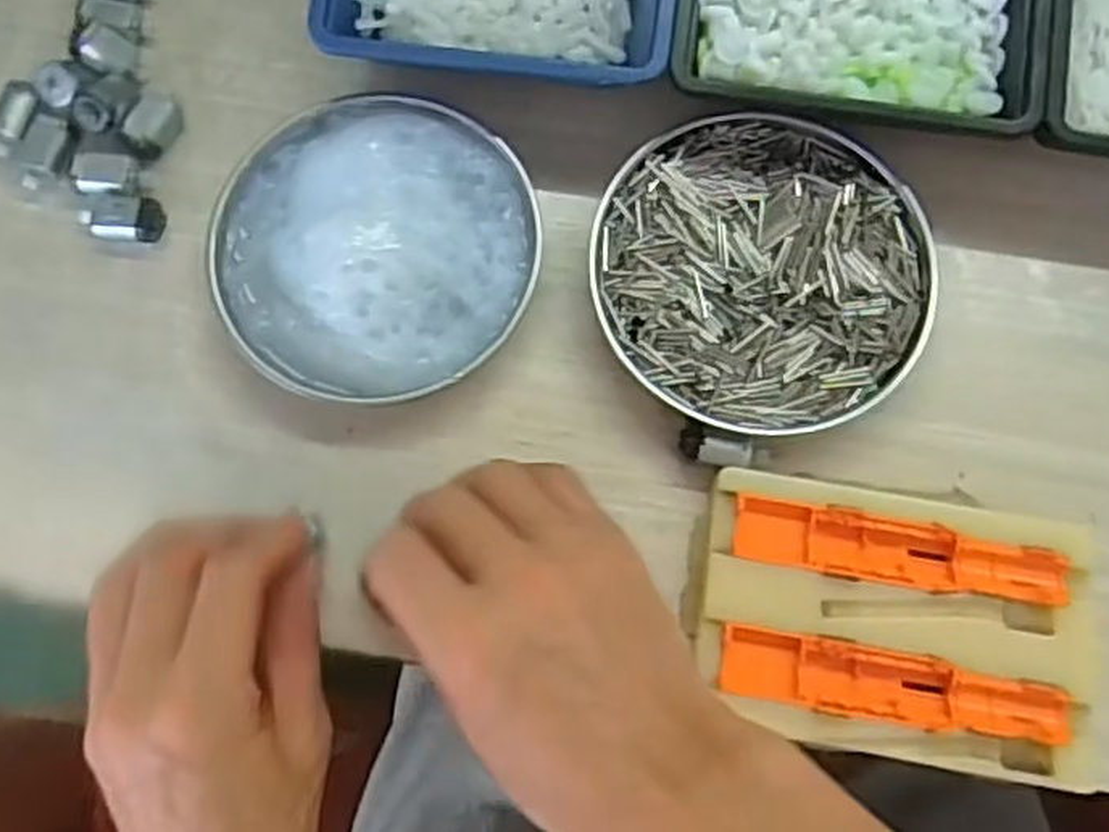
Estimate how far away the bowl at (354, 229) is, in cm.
39.2
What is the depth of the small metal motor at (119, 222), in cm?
40.0
